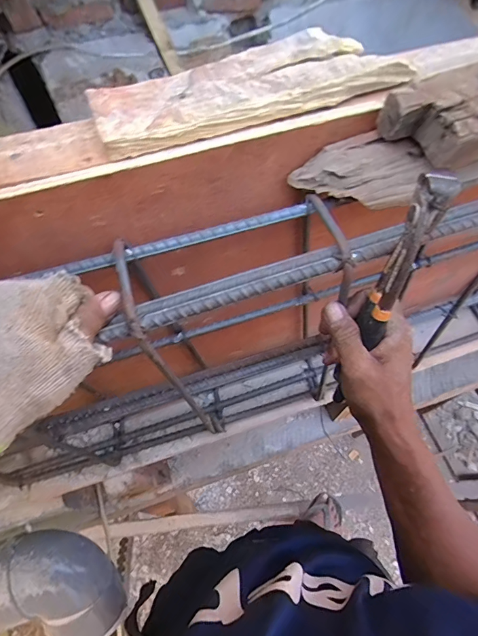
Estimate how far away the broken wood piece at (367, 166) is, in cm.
31.2
